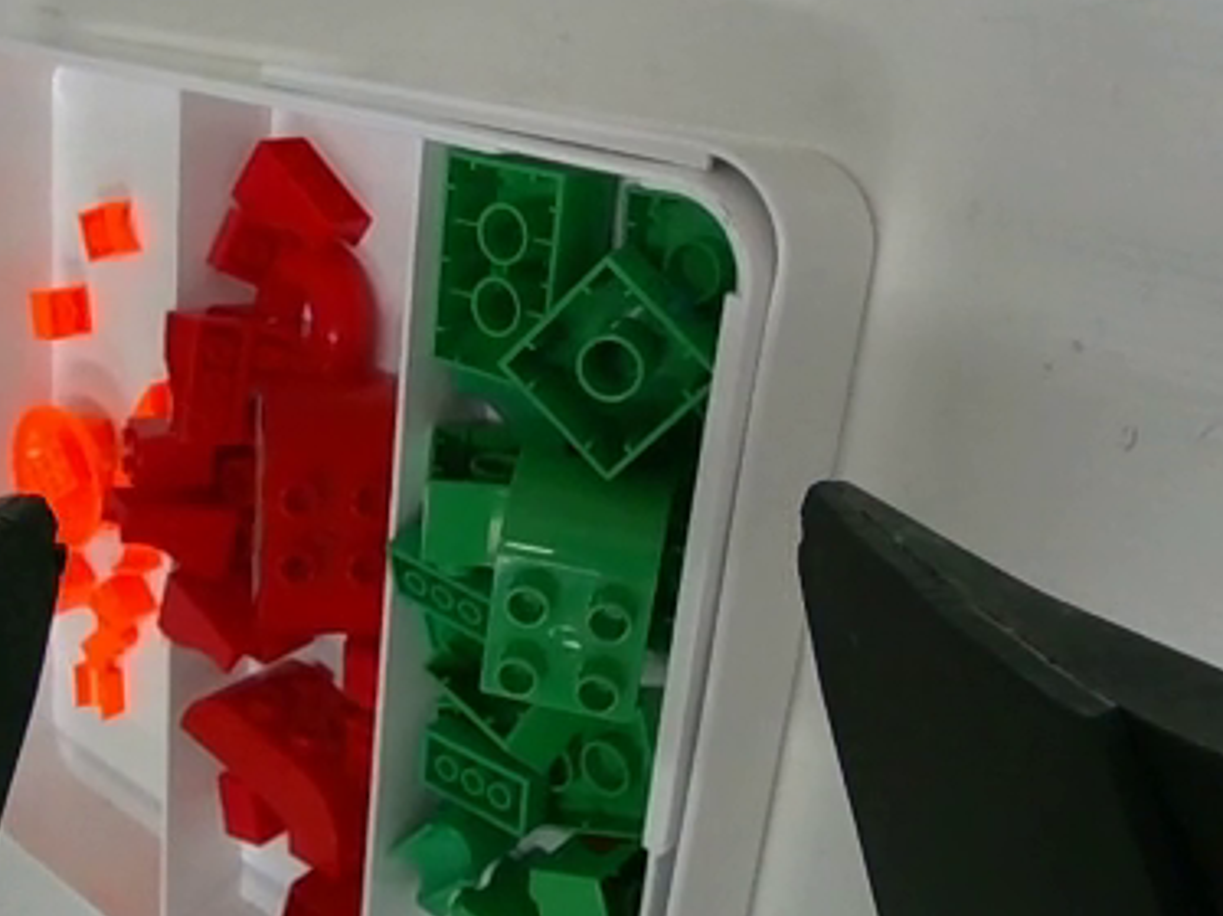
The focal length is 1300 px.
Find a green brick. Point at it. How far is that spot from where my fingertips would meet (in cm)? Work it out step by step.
Where the fingertips would meet: at (425, 517), depth ≈ 14.9 cm
Green brick: at (613, 364), depth ≈ 25.6 cm
Forward = object depth - fingertip depth = 25.6 - 14.9 = 10.7 cm
Right of the fingertips ≈ 3.3 cm
Down from the fingertips ≈ -1.6 cm
Distance = sqrt(forward^2 + right^2 + down^2) = sqrt(10.7^2 + 3.3^2 + (-1.6)^2) = 11.3 cm
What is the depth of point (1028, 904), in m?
0.088
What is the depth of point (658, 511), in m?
0.251
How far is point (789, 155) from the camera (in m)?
0.257
